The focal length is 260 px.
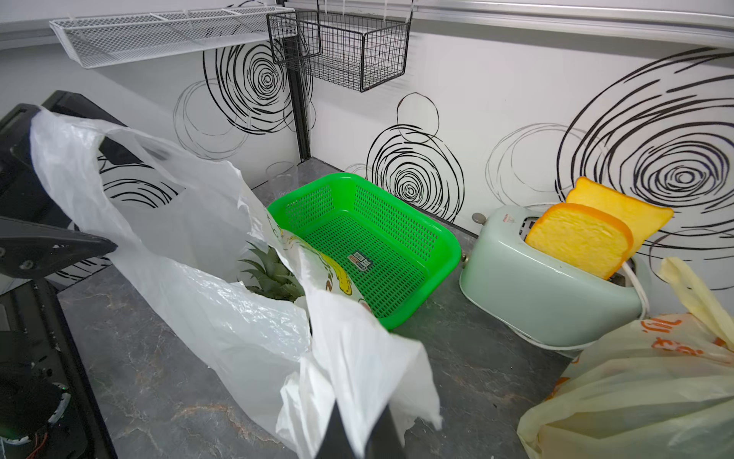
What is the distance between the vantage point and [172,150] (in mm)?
230

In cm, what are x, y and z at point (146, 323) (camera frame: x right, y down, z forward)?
(-39.5, 16.5, 47.5)

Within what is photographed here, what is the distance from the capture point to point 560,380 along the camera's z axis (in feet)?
1.201

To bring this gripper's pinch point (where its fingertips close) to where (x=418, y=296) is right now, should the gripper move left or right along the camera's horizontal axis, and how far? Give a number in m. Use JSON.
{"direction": "right", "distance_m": 0.094}

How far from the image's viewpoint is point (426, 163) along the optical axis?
69.0 centimetres

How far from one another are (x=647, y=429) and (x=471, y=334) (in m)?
0.243

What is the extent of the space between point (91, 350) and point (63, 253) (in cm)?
37.6

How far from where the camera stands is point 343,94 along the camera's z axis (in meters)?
0.758

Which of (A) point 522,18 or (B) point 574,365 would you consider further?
(A) point 522,18

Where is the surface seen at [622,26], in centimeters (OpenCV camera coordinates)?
(35.8, -25.5, 34.8)

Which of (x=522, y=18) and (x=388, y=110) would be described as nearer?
(x=522, y=18)

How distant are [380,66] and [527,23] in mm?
292

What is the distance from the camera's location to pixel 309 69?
2.331 ft

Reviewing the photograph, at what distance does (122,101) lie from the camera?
53.5 cm

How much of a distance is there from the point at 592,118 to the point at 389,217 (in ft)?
1.314

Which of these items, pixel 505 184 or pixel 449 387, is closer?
pixel 449 387

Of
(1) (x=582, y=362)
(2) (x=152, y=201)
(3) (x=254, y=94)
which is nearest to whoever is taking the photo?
(1) (x=582, y=362)

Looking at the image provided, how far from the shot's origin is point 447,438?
36.2 cm

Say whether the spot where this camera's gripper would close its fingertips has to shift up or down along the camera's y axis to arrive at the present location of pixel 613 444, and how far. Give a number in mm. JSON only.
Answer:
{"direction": "down", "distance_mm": 148}

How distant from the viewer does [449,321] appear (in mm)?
487

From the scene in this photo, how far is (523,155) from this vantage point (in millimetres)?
538

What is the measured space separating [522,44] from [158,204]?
0.868m

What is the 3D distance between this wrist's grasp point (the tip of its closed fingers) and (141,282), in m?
0.205

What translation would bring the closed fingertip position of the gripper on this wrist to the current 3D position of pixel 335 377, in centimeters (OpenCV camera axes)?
(-0.7, -1.2, -2.4)

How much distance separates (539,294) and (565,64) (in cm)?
36.1

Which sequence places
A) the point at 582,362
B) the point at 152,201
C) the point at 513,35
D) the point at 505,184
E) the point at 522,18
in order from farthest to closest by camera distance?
the point at 152,201, the point at 505,184, the point at 513,35, the point at 522,18, the point at 582,362

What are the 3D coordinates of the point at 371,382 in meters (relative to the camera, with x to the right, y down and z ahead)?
(0.003, 0.038, 0.069)
